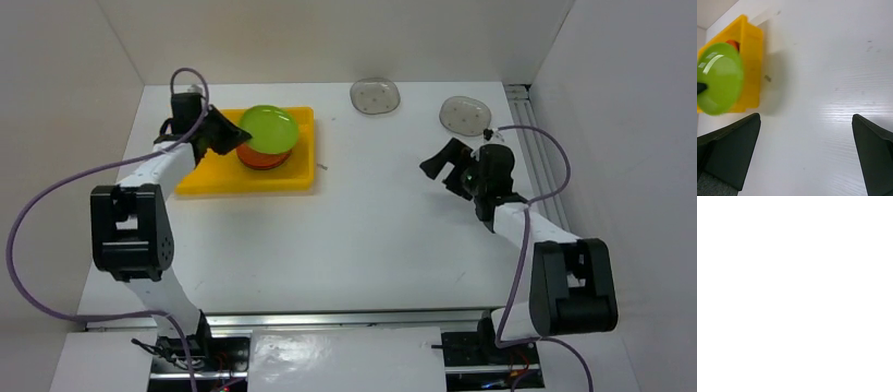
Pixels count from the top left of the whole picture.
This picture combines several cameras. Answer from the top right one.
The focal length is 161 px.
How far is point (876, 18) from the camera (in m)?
0.237
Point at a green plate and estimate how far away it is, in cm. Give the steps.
Location: (718, 78)
Edge pixels: (718, 42), (718, 114)
Size in the image = 114 - 42 = 72 px
Physical size: about 15.9 cm
Depth = focal length * physical size / size in the image = 161 * 15.9 / 72 = 35.6 cm
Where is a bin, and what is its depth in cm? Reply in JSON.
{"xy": [753, 53], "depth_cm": 40.7}
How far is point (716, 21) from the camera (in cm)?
70.3
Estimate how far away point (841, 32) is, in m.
0.275
